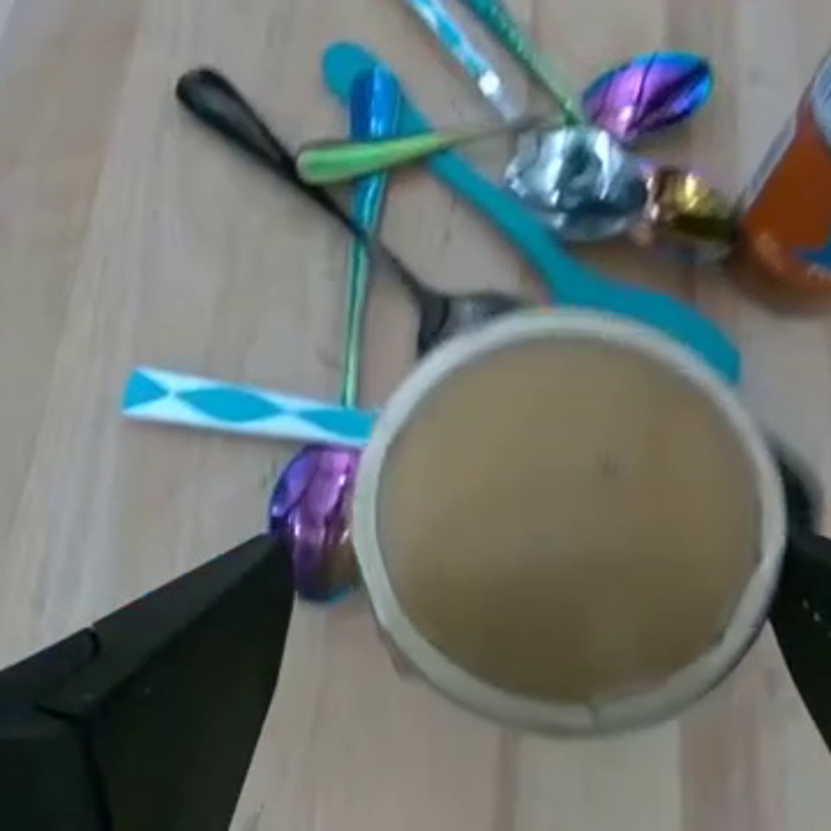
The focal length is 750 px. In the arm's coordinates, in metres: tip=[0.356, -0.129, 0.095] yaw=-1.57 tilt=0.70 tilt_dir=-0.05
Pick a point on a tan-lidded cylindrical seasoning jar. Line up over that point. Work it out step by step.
Tan-lidded cylindrical seasoning jar: pixel (566, 513)
Spot straight below the gripper: (520, 553)
Gap right in the image ≈ 0.005 m
Gap up in the image ≈ 0.004 m
Image right, in the arm's axes = (cos(yaw), sin(yaw)) = (cos(-1.57), sin(-1.57)) = (0.001, -1.000)
Image up, in the arm's axes = (-sin(yaw), cos(yaw)) = (1.000, 0.001)
Move = gap right × image right + gap up × image up = 0.005 × (0.001, -1.000) + 0.004 × (1.000, 0.001) = (0.004, -0.005) m
New position = tip + move = (0.356, -0.129) + (0.004, -0.005) = (0.360, -0.134) m
Distance to move = √(0.004² + (-0.005)²) = 0.006 m
Already lined up (within 0.02 m)? 0.006 < 0.02, so yes
